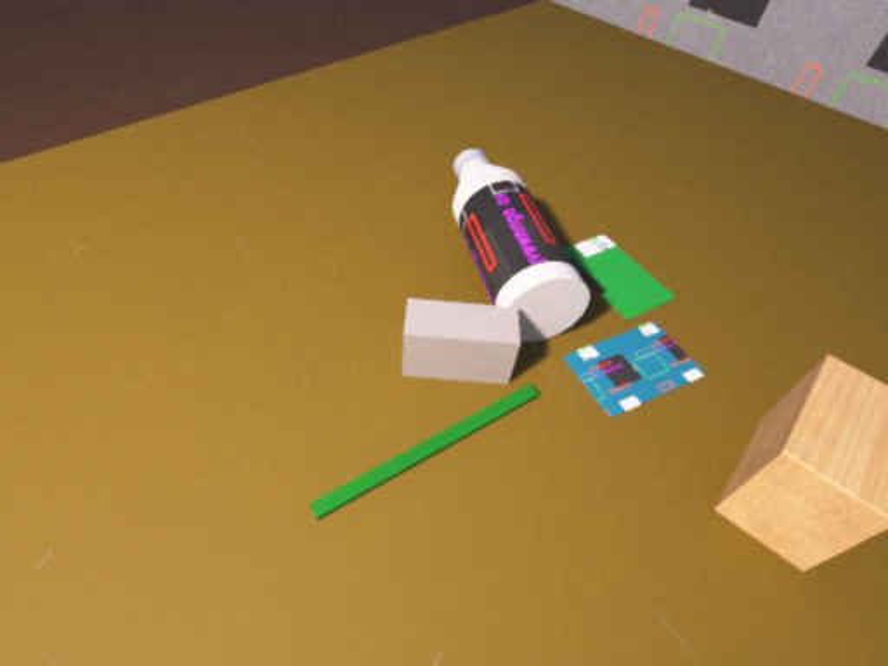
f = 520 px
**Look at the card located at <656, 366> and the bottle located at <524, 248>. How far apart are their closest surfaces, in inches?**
0.7 inches

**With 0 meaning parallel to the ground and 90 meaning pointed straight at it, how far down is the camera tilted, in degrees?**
49 deg

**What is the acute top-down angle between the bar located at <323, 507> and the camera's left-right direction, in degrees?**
34 deg

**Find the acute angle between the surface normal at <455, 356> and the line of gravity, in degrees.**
90 deg

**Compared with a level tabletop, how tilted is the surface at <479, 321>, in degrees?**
0 deg

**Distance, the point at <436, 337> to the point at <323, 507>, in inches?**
4.5 inches

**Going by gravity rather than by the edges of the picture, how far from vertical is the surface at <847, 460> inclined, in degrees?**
90 deg

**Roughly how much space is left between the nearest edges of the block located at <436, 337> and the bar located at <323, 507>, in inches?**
0.4 inches

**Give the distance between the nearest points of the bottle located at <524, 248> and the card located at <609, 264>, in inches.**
1.2 inches

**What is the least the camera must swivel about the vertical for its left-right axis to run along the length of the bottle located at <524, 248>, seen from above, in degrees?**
75 deg

